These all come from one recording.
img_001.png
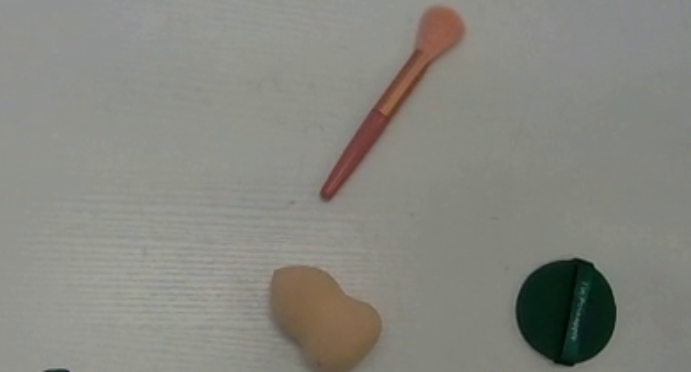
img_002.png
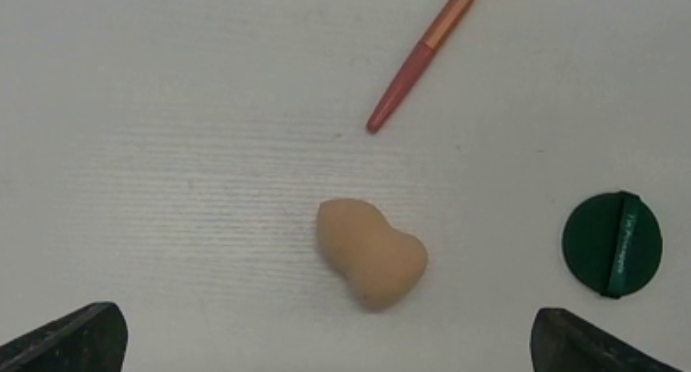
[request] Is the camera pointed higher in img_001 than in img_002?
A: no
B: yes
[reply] B: yes
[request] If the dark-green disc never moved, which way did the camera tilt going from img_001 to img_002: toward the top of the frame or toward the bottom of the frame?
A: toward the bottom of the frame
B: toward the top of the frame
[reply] A: toward the bottom of the frame
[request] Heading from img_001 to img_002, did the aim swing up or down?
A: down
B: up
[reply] A: down
